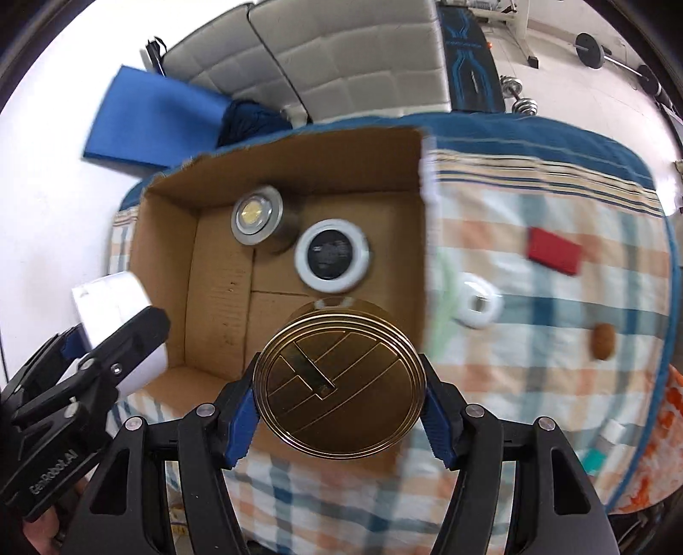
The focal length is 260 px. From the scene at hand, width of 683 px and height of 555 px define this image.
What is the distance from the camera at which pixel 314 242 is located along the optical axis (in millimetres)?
261

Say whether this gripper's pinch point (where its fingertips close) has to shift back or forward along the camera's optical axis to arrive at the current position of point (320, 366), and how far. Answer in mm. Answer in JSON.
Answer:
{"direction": "back", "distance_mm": 36}

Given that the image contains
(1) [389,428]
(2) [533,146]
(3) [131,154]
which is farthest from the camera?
(3) [131,154]

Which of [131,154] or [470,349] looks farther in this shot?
[131,154]

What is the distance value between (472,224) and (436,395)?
0.214 metres

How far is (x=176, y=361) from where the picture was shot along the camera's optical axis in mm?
335

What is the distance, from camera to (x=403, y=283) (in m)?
0.260

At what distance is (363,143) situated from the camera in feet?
0.619

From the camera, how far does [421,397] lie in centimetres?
9.2

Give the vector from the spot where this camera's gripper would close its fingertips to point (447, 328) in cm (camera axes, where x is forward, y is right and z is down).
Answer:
(11.8, 10.9, 0.2)

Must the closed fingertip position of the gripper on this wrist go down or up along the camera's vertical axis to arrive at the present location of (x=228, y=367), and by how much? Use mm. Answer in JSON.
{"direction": "down", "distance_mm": 68}

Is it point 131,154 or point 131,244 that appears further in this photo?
point 131,154

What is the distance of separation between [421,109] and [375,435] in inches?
29.71

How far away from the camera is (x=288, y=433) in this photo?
9.4cm

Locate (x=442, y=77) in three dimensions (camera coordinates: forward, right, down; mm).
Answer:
(453, 258, -530)

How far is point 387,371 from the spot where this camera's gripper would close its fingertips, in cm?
4.2

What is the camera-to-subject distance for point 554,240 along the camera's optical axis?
8.04 inches

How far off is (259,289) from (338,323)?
246 millimetres

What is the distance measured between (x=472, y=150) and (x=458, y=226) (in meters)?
0.093

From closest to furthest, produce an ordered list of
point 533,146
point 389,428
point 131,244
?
point 389,428 → point 533,146 → point 131,244

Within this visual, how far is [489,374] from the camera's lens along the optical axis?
8.99 inches

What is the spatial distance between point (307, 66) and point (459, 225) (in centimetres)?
56.8

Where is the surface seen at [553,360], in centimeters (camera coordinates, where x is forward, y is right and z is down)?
(20.2, 23.0, 7.6)

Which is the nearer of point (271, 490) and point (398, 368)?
point (398, 368)

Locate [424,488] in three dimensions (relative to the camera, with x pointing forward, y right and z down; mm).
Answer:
(234, 102, 236)

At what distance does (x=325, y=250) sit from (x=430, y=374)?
0.182 meters

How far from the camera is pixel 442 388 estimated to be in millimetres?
89
